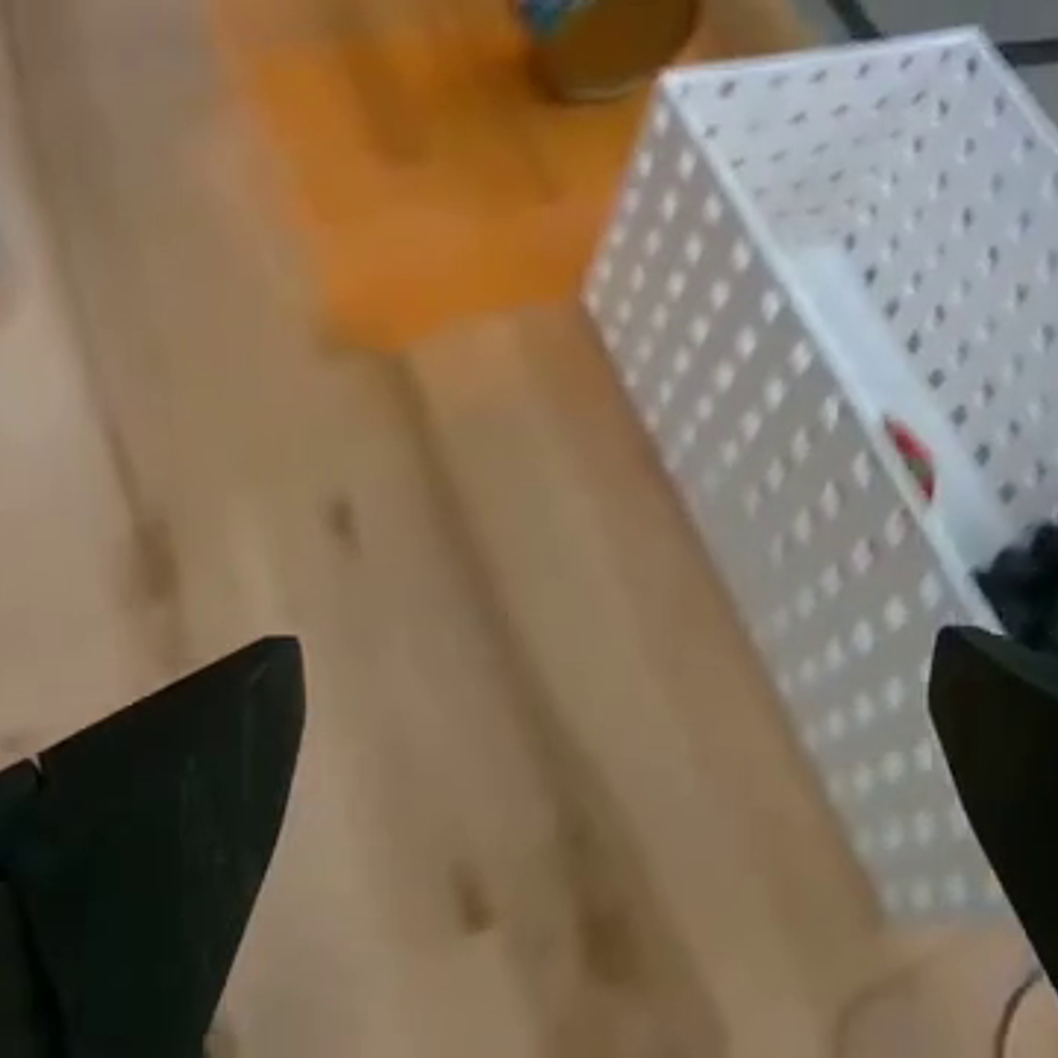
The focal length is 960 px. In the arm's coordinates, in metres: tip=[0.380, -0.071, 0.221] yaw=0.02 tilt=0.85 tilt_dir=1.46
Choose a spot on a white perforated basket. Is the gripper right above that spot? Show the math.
White perforated basket: at (871, 265)
Where the gripper would land: (484, 897)
Offset right in the image ≈ 0.168 m
Offset up in the image ≈ 0.274 m
Image right, in the arm's axes = (cos(yaw), sin(yaw)) = (cos(0.02), sin(0.02)) = (1.000, 0.020)
Image up, in the arm's axes = (-sin(yaw), cos(yaw)) = (-0.020, 1.000)
Move = offset right · image right + offset up · image up = 0.168 · (1.000, 0.020) + 0.274 · (-0.020, 1.000) = (0.163, 0.277) m
Target = tip + move = (0.380, -0.071) + (0.163, 0.277) = (0.543, 0.206) m
Length of the move = √(0.163² + 0.277²) = 0.321 m
Lined up (within 0.02 m)? 0.321 ≥ 0.02, so no
